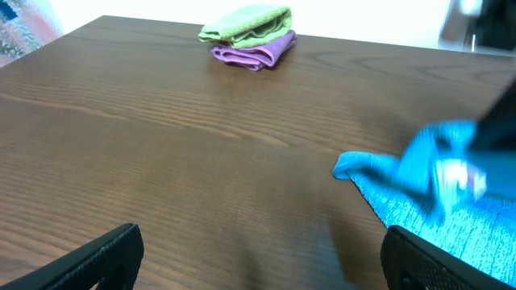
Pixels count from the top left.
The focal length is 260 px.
Does the hand's line of travel pass the green cloth near (246, 20) at a distance of 4 cm or less?
a. Yes
b. No
b

Are my finger tips less than 98 cm off from the purple cloth near (254, 51)?
a. Yes
b. No
a

What's the camera depth reading for the green cloth near (246, 20)?
a. 44 cm
b. 22 cm
a

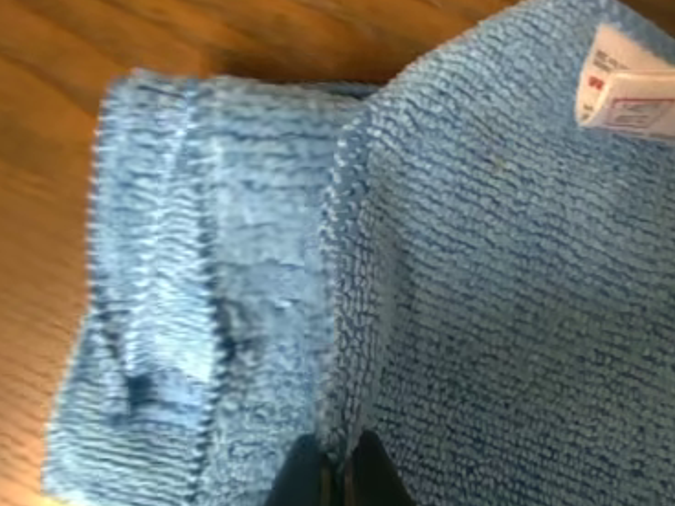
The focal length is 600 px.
Are my finger tips less than 12 cm off from the cloth near (536, 299)?
a. Yes
b. No
a

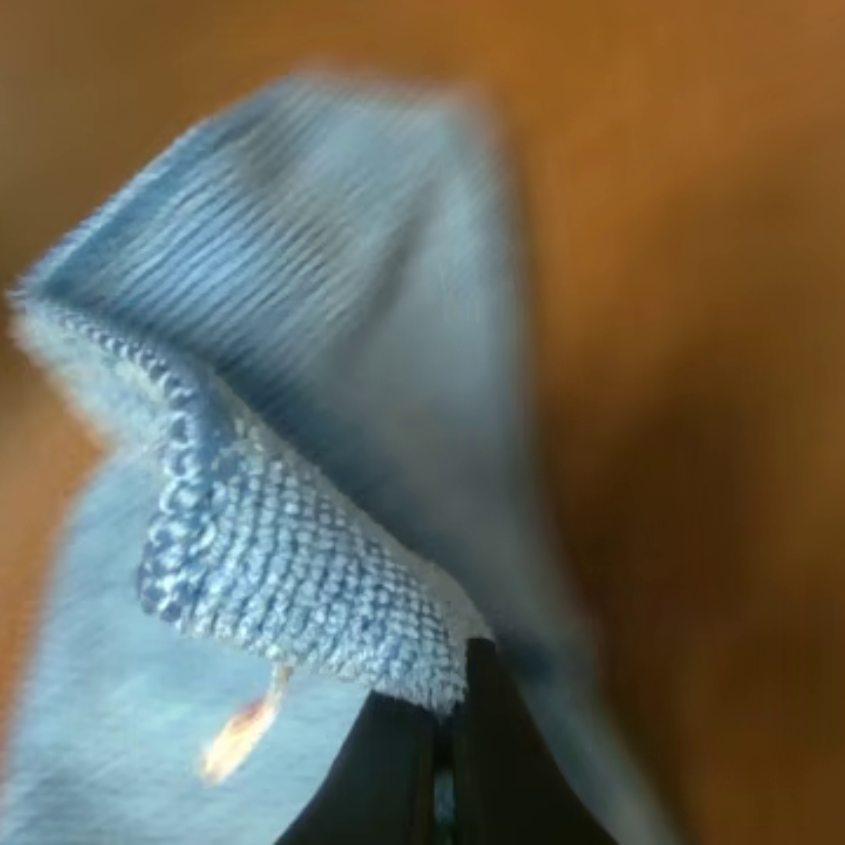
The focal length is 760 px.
Are my finger tips less than 4 cm off from the blue cloth near (325, 400)?
a. Yes
b. No
b

